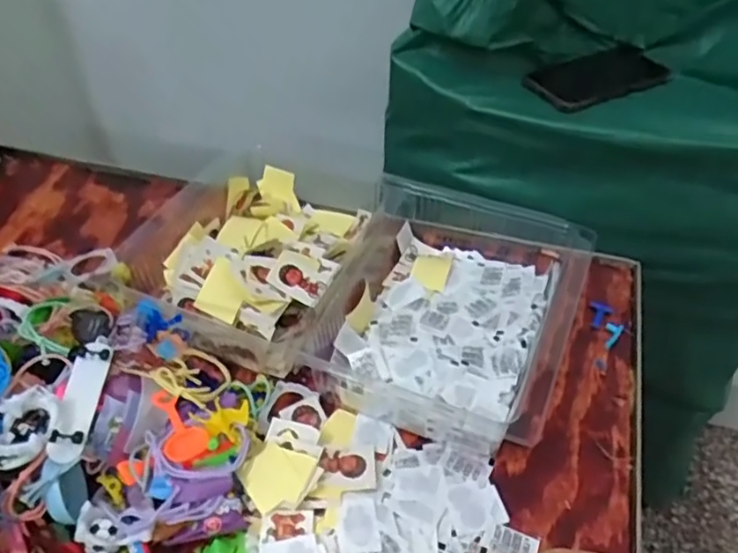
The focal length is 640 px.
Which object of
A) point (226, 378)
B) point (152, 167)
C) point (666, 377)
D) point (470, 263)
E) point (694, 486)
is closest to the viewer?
point (226, 378)

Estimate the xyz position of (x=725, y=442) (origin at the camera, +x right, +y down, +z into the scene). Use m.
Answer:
(0.609, 0.284, 1.097)

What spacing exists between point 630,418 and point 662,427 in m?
0.511

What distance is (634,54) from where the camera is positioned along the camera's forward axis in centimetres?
72.9

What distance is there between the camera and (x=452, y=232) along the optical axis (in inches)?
22.34

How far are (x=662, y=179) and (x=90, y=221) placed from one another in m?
0.546

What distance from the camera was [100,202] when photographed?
610 millimetres

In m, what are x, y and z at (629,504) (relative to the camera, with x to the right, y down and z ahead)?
(0.158, 0.138, 0.389)

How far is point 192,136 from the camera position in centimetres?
111.5

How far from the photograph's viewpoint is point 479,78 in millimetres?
667

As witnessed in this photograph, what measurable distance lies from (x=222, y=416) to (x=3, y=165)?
0.425m

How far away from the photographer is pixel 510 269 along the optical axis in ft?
1.706

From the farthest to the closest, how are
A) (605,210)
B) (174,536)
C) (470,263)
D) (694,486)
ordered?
(694,486) > (605,210) > (470,263) > (174,536)

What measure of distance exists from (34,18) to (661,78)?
912 millimetres

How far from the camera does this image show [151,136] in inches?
44.64

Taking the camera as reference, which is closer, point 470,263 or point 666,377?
point 470,263

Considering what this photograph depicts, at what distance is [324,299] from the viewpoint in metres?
0.464

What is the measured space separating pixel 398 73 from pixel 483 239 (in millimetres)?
235

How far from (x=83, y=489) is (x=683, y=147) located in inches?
22.95

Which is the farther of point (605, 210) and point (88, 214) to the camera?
point (605, 210)

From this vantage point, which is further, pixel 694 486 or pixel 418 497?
pixel 694 486

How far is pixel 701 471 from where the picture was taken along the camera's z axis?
3.501 ft

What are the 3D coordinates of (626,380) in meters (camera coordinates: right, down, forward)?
(0.185, 0.075, 0.461)
